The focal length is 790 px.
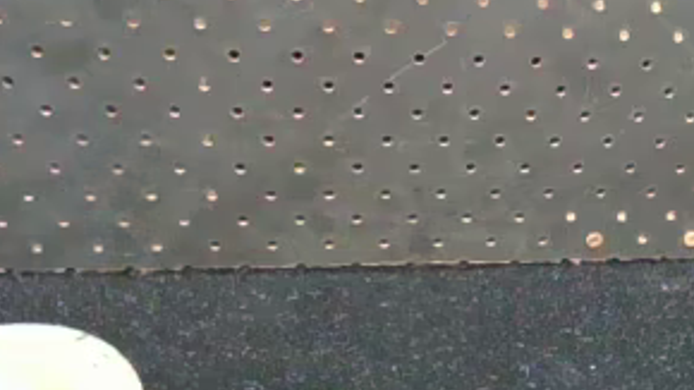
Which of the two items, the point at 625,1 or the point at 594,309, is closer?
the point at 625,1

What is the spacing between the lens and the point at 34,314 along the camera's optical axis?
0.36 m

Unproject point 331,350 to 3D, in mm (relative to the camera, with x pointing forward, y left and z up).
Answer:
(331, 5, -65)

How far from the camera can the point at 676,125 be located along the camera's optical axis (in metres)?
0.34

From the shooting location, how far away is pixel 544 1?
320 mm

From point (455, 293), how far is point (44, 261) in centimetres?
18.7

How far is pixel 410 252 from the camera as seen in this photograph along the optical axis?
1.224 feet

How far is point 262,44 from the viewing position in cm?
33.0

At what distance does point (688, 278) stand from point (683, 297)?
0.65 inches

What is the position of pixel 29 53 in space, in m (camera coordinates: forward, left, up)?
(0.335, 0.125, 0.057)

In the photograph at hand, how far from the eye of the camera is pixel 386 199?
36.1 cm

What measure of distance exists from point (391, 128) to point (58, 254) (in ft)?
0.53

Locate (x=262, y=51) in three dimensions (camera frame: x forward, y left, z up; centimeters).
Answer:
(33.2, 3.4, 5.9)

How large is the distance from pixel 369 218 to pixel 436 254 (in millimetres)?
37

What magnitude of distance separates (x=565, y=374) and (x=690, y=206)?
4.44 inches

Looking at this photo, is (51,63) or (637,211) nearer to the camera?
(51,63)

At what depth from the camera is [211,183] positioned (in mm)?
359

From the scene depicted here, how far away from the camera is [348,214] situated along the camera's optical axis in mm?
365

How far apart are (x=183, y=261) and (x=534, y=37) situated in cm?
19.0

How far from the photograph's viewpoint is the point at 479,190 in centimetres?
35.8

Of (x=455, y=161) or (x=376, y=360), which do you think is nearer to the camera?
(x=376, y=360)
